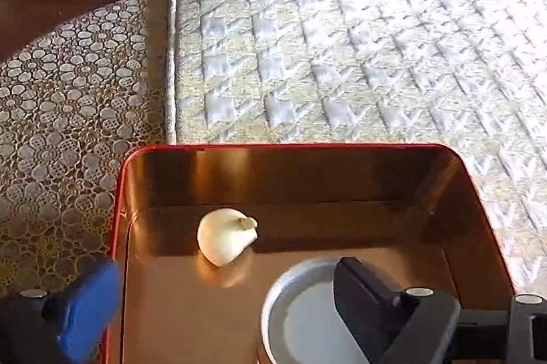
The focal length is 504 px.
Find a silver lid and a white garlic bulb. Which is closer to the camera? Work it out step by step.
Silver lid: pixel (311, 331), depth ≈ 22.2 cm
White garlic bulb: pixel (224, 236), depth ≈ 25.4 cm
Comparison: 22.2 < 25.4
Closer to the camera: silver lid
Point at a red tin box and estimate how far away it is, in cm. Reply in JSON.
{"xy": [473, 196], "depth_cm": 23.7}
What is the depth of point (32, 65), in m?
0.393
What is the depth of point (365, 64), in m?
0.407
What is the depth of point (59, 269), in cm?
27.2
